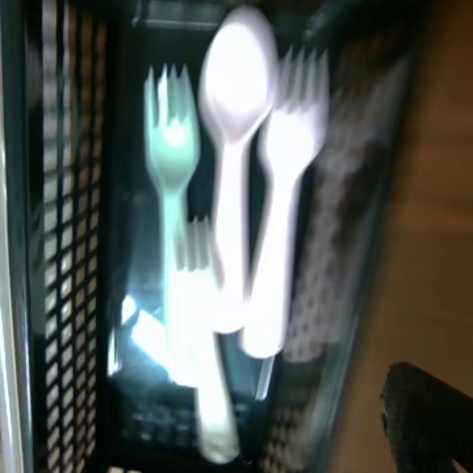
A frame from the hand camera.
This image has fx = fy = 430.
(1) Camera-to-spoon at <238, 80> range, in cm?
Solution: Approximately 18.8 centimeters.
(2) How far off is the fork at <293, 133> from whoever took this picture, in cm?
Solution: Approximately 19.4 centimeters.
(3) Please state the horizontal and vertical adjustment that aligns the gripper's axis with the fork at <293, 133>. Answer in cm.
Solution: Shift 5.1 centimeters right and 3.3 centimeters up.
